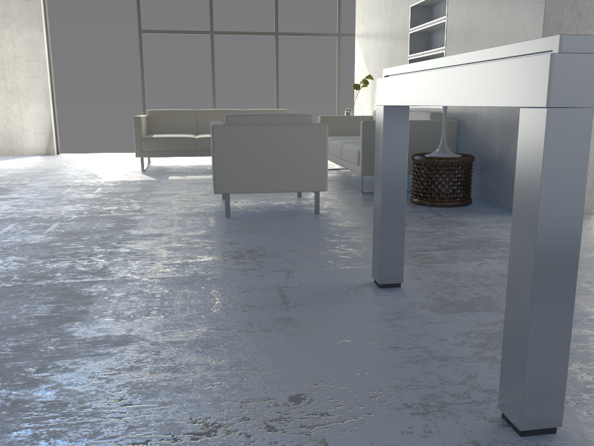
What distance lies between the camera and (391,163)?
2221 millimetres

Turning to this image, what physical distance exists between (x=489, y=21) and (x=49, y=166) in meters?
5.13

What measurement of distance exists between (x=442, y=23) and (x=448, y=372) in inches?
168

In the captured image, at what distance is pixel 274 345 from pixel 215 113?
5.51 meters

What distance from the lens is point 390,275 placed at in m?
2.31

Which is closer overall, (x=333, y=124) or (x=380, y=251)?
(x=380, y=251)

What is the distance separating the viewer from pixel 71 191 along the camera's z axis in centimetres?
496

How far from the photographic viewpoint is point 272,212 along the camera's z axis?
397 cm

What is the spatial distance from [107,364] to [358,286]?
3.49ft

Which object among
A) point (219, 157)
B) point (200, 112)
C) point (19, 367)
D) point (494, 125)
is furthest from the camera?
point (200, 112)

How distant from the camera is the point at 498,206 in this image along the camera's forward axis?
13.6 ft

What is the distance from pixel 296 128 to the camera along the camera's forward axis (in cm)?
374

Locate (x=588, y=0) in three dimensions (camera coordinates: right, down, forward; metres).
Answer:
(1.79, -1.36, 3.54)

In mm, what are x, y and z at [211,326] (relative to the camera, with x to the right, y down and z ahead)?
(-283, 345, 1932)

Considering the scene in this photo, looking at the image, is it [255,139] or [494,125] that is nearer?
[255,139]

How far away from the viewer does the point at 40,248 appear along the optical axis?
299cm

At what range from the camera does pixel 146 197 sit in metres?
4.60

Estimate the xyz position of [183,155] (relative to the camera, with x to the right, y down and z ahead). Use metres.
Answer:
(-1.24, -0.74, 6.41)

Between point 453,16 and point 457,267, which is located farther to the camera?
point 453,16

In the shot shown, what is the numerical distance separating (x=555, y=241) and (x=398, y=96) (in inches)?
37.7

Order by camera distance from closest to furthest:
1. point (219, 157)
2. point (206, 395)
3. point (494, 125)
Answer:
point (206, 395)
point (219, 157)
point (494, 125)

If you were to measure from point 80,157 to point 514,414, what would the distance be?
25.6 feet

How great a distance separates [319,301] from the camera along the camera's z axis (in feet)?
7.14
